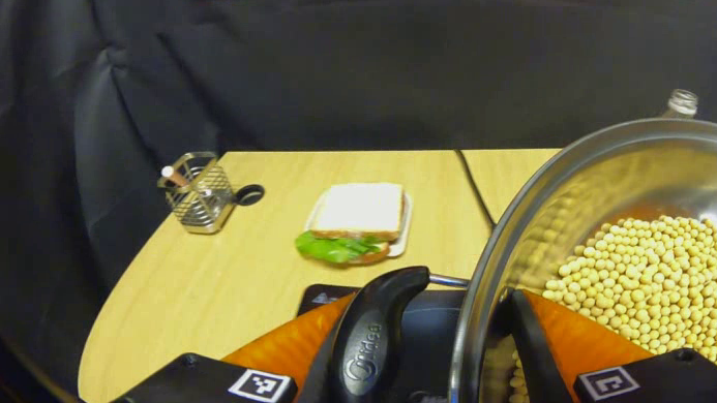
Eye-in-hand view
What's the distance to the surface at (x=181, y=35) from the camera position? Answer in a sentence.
From the viewpoint of this photo, the surface at (x=181, y=35) is 544mm away.

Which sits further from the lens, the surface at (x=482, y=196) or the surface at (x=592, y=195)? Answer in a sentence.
Of the pair the surface at (x=592, y=195) and the surface at (x=482, y=196), the one farther out is the surface at (x=482, y=196).

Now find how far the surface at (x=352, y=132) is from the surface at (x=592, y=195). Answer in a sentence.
The segment joining the surface at (x=592, y=195) and the surface at (x=352, y=132) has a length of 552mm.

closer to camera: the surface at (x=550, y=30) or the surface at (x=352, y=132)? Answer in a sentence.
The surface at (x=550, y=30) and the surface at (x=352, y=132) differ in depth, and the closer of them is the surface at (x=550, y=30).

